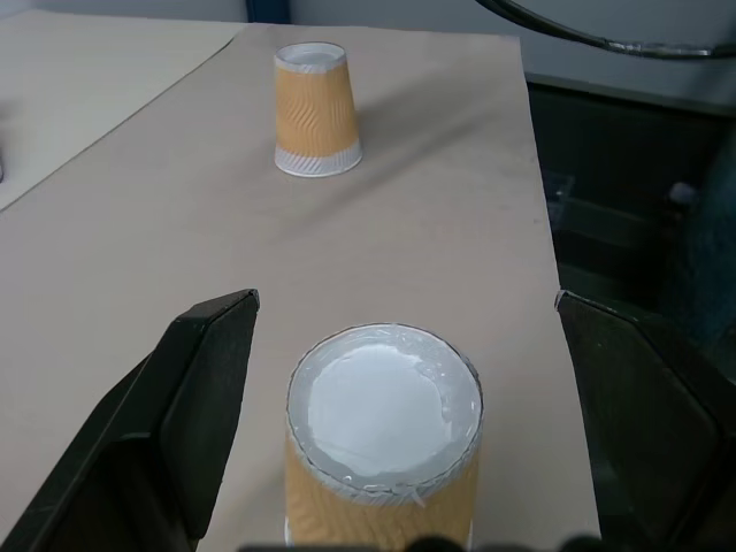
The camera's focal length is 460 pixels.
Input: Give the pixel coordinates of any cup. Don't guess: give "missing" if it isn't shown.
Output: (382, 437)
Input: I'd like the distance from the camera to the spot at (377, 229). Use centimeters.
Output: approximately 30.8 centimeters
